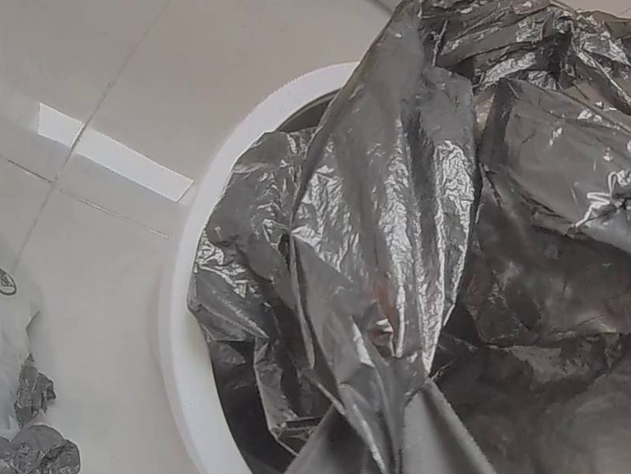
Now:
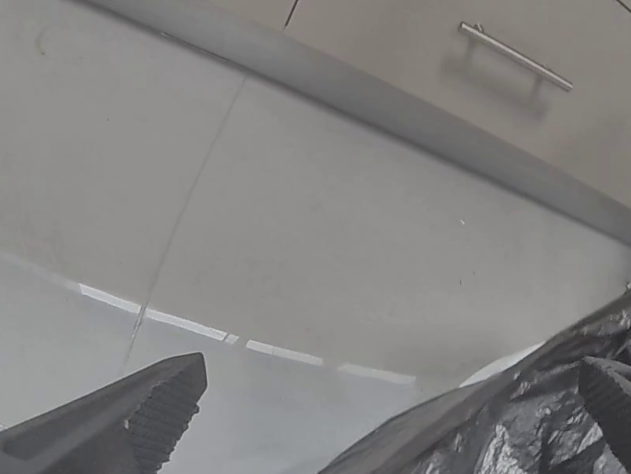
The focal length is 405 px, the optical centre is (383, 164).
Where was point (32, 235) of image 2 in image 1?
[35, 2]
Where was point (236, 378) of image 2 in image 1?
[185, 143]
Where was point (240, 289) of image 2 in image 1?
[203, 76]
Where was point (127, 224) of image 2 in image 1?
[117, 6]
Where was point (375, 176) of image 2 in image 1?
[340, 21]
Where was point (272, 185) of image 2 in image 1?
[247, 3]
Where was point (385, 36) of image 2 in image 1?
out of view
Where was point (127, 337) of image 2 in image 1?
[101, 92]
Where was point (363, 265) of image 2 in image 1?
hidden
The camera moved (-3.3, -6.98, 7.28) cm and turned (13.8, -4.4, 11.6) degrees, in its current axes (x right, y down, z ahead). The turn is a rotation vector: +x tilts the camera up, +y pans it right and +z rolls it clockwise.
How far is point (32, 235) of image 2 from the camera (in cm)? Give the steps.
In image 1: (35, 2)
Lens distortion: too large to triangulate
Depth by eye ≈ 26.8 cm
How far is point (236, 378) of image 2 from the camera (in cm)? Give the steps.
In image 1: (185, 143)
Lens distortion: too large to triangulate
Depth by eye ≈ 29.2 cm
